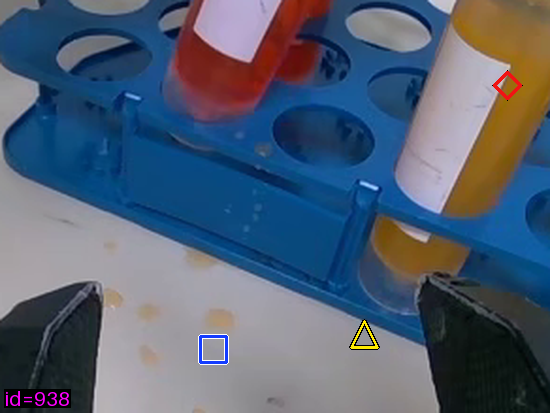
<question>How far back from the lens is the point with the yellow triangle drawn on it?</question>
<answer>Around 225 mm.</answer>
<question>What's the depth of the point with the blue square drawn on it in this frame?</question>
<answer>Around 211 mm.</answer>
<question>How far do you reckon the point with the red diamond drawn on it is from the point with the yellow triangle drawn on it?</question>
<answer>Around 90 mm.</answer>
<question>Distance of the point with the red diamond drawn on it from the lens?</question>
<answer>Around 165 mm.</answer>
